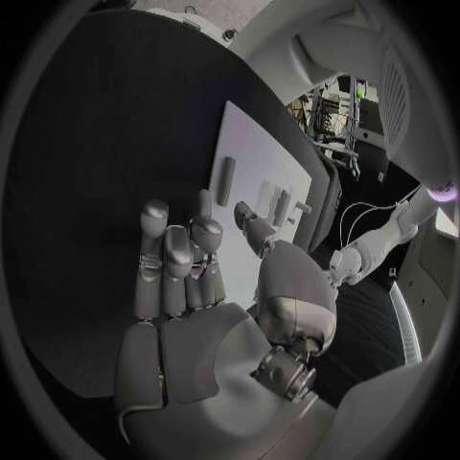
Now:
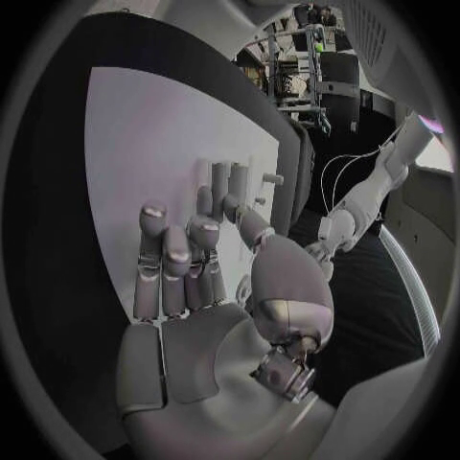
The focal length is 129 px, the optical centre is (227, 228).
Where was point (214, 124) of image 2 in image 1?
[276, 160]
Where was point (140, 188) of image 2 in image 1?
[234, 186]
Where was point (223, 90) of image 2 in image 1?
[284, 137]
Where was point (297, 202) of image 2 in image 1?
[317, 234]
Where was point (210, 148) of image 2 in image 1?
[271, 175]
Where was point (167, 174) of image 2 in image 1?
[248, 184]
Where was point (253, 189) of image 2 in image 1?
[288, 211]
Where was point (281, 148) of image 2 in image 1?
[312, 183]
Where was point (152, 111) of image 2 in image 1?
[249, 143]
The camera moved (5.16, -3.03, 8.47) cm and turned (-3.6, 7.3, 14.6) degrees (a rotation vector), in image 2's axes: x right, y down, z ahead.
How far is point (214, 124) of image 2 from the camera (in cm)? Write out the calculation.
Match in image 1: (276, 160)
Lens distortion: too large to triangulate
Depth ≈ 14.6 cm
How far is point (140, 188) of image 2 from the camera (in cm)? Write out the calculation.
Match in image 1: (234, 186)
Lens distortion: too large to triangulate
Depth ≈ 10.0 cm
